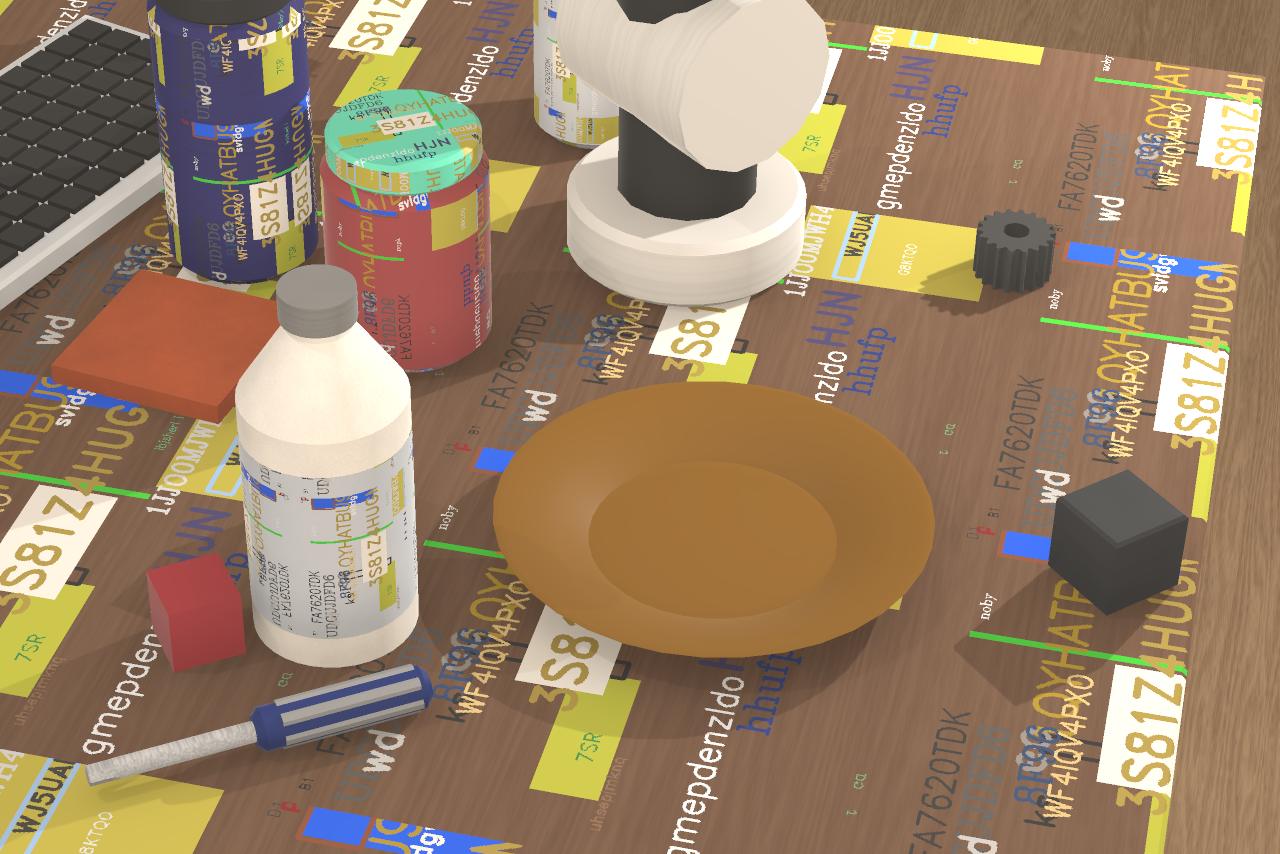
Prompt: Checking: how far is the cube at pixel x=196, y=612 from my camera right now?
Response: 112.8 cm.

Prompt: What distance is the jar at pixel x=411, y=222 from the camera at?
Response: 124.9 cm.

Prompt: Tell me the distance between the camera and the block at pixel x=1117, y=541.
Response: 115.6 cm.

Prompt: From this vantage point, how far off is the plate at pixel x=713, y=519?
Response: 121.7 cm.

